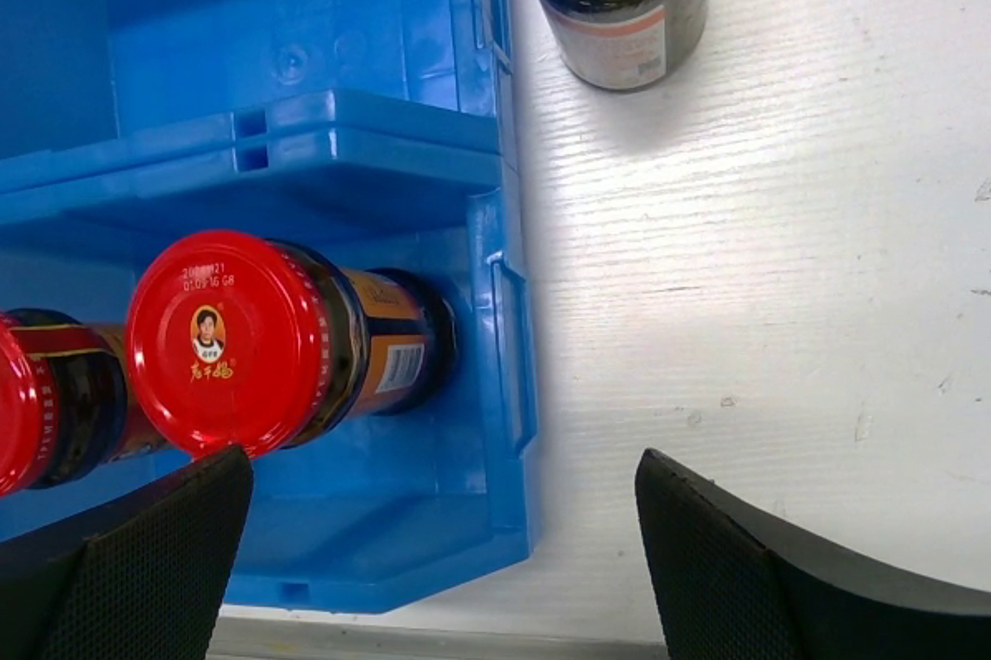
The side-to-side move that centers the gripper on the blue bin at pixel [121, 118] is 7.2 in left.
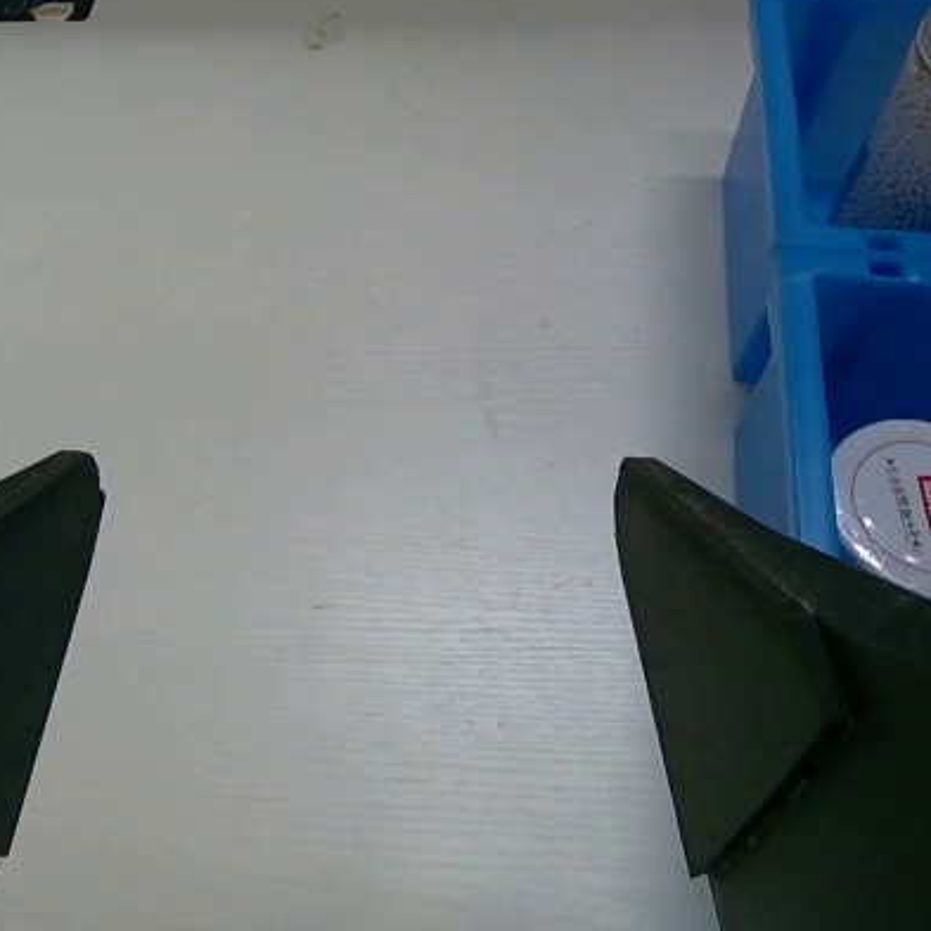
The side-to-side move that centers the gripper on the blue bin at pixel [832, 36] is 7.9 in right.
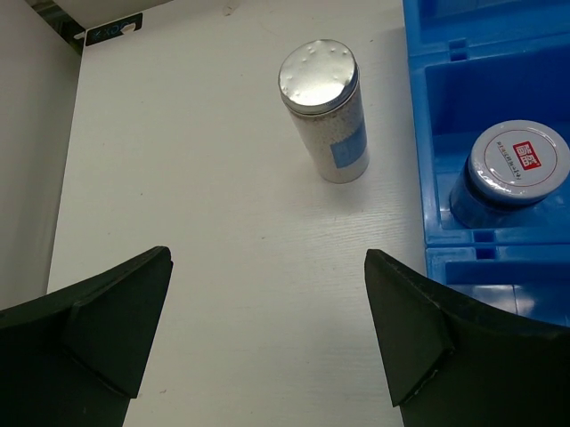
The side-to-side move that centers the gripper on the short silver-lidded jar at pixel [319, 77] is 1.3 in right.
